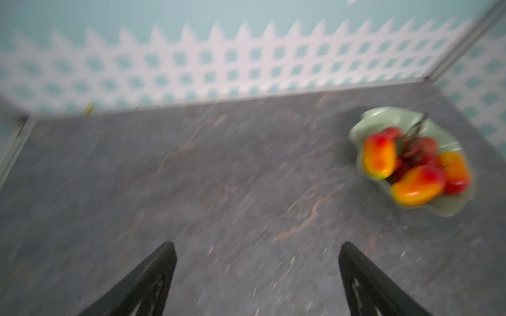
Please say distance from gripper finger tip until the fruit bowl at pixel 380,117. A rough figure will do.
445 millimetres
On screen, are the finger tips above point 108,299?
yes
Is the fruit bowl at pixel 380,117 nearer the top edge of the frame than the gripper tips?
yes
